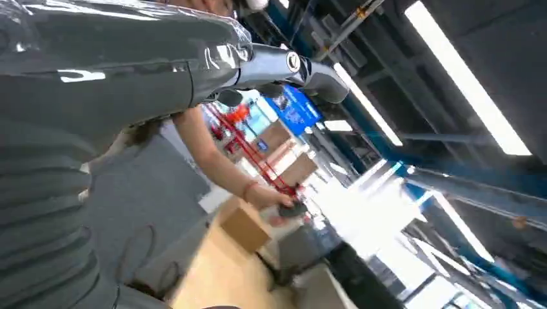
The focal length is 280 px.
Which is closest to the camera between pixel (334, 238) and pixel (366, 276)?
pixel (366, 276)
What's the camera depth reading for pixel (353, 278), in millimetres?
~870 mm
Q: distance between pixel (366, 276) and pixel (334, 238), in millimetres?
~215 mm
